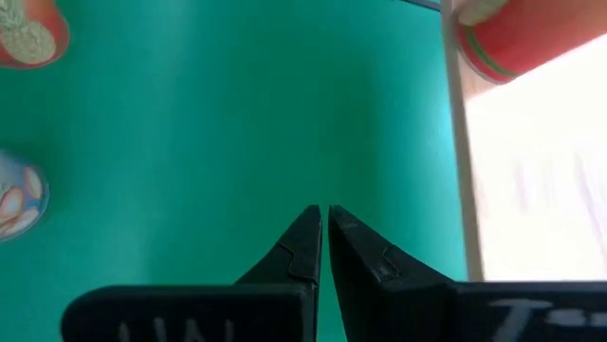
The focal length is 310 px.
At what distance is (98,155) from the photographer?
0.250 metres

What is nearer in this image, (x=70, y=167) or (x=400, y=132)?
(x=70, y=167)

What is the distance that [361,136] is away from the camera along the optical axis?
33.9 cm

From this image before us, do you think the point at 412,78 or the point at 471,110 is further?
the point at 412,78

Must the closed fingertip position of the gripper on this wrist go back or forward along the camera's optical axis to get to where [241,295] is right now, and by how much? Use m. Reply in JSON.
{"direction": "back", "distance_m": 0.074}

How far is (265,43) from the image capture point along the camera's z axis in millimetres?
324

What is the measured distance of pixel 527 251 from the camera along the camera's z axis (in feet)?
0.609

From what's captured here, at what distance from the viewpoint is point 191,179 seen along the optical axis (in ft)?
0.886

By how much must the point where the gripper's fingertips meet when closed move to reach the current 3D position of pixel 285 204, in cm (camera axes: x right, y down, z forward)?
(-2.4, 1.6, 18.5)

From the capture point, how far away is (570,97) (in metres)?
0.237

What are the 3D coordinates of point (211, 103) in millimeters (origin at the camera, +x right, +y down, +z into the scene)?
(-84, -61, 291)

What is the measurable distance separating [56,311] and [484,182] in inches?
12.00

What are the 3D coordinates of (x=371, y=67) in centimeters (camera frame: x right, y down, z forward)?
(8.4, -11.8, 36.4)

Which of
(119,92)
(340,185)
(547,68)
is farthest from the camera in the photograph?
(340,185)

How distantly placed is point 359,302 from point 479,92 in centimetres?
18.9

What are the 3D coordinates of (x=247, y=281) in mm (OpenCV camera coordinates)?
(-10, 22, 60)

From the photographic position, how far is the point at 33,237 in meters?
0.224

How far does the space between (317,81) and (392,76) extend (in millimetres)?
101

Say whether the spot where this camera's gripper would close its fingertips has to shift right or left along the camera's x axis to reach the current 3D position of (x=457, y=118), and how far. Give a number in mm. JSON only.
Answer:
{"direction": "right", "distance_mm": 93}

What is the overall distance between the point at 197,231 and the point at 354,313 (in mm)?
214

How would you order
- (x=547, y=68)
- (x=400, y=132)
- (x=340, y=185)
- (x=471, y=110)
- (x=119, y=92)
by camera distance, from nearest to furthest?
(x=471, y=110) → (x=547, y=68) → (x=119, y=92) → (x=340, y=185) → (x=400, y=132)

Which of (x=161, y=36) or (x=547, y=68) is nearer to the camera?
(x=547, y=68)

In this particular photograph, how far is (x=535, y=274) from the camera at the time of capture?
183 millimetres

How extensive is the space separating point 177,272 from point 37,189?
0.381 feet

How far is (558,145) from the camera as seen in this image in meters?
0.219

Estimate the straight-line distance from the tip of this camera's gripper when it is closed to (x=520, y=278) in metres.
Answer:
0.144

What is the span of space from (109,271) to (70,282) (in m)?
0.026
